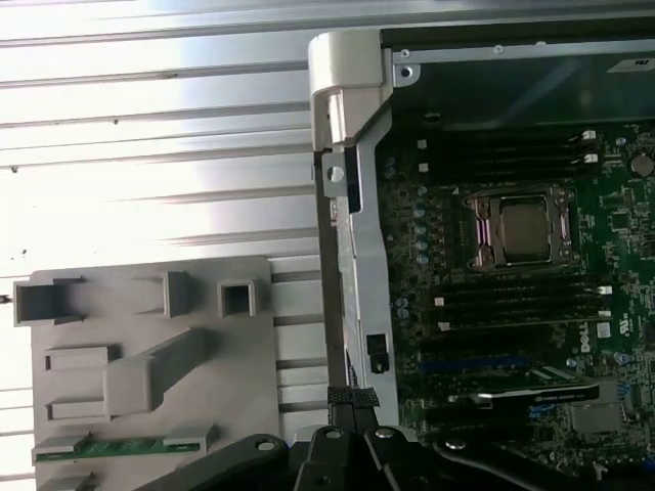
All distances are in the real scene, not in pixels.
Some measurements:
range the point at x=355, y=237 to the point at x=387, y=218: 14.9 cm
lens-to-point at x=355, y=237 distance: 21.7 cm
measured depth of the point at x=317, y=336: 37.2 cm
distance camera to the point at x=78, y=317: 35.5 cm
closer to viewer the point at x=387, y=218 vs the point at x=339, y=438: the point at x=339, y=438
